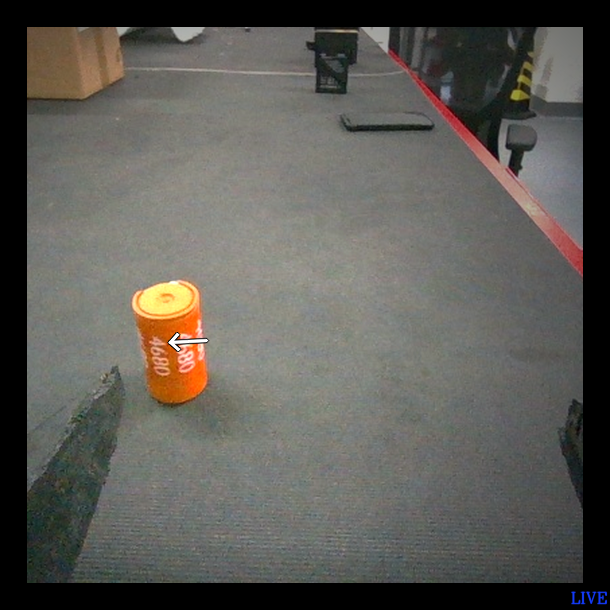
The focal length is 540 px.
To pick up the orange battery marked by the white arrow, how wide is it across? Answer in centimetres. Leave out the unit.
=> 4.2
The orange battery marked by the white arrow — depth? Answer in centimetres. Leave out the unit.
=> 36.3
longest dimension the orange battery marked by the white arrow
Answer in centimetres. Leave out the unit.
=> 8.9
